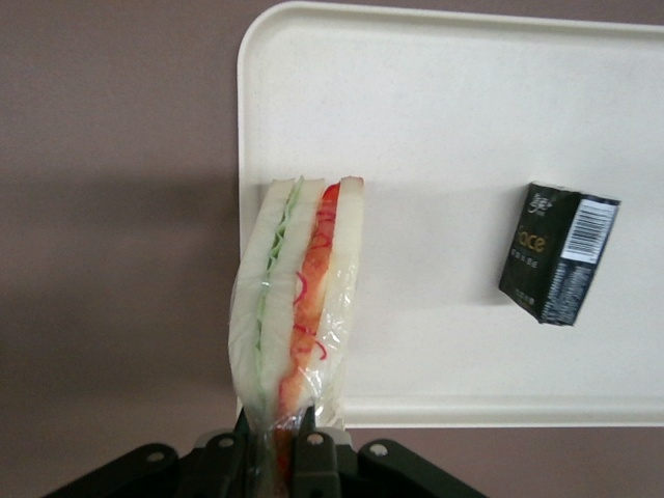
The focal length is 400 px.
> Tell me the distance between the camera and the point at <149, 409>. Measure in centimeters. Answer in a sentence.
The distance between the lens and the point at <149, 409> is 29.3 centimetres.
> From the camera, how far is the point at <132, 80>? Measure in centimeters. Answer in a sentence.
In camera coordinates, the point at <132, 80> has a depth of 23.4 centimetres.
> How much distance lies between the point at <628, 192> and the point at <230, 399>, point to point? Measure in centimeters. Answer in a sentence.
The direct distance between the point at <628, 192> and the point at <230, 399> works out to 31.2 centimetres.
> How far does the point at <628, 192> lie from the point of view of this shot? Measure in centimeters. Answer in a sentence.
The point at <628, 192> has a depth from the camera of 26.8 centimetres.
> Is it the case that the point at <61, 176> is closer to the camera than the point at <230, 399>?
yes
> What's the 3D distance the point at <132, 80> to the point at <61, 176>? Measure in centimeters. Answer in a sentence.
From the point at <132, 80> to the point at <61, 176> it is 7.4 centimetres.
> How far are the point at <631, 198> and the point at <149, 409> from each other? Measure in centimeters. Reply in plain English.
Straight-line distance, the point at <631, 198> to the point at <149, 409>: 36.8 centimetres.
